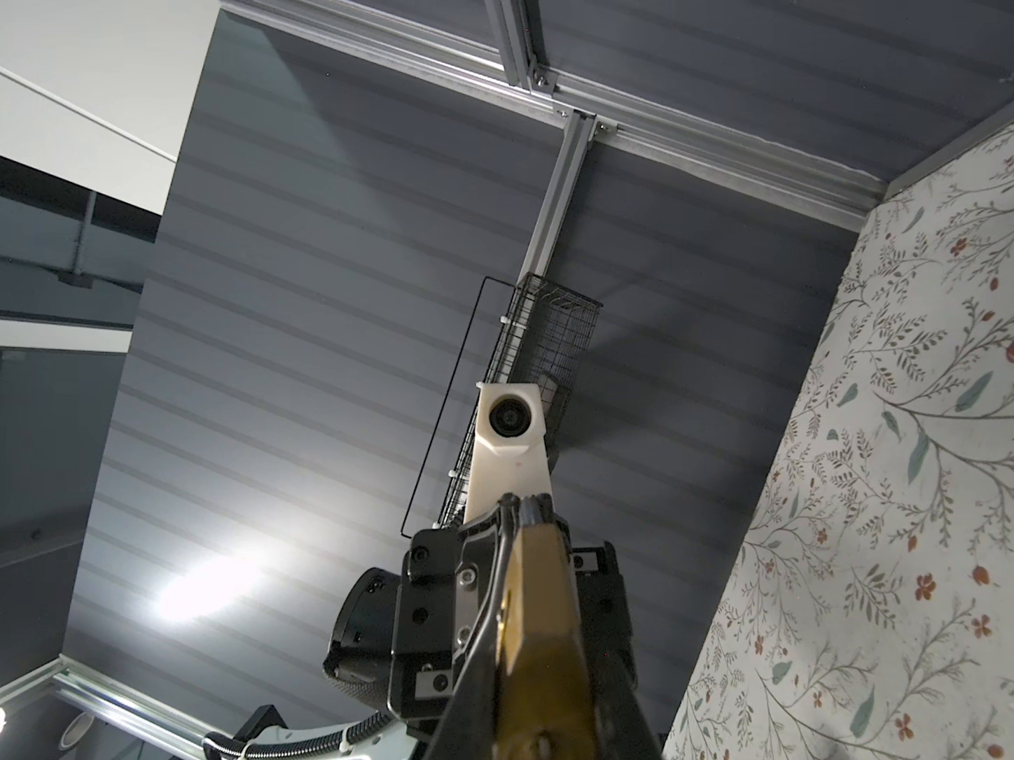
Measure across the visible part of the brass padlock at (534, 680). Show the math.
Physical span ≈ 1.4 cm
Opposite edges: (498, 680), (589, 680)
Apparent span = 589 - 498 = 91 px
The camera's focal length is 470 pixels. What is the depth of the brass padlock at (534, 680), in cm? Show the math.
Depth = focal length * physical span / apparent span = 470 * 1.4 / 91 = 7.2 cm
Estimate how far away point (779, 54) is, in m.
0.450
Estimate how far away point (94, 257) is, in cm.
205.3
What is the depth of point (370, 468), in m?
0.694
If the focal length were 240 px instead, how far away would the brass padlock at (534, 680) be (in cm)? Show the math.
Depth = focal length * physical span / apparent span = 240 * 1.4 / 91 = 3.7 cm
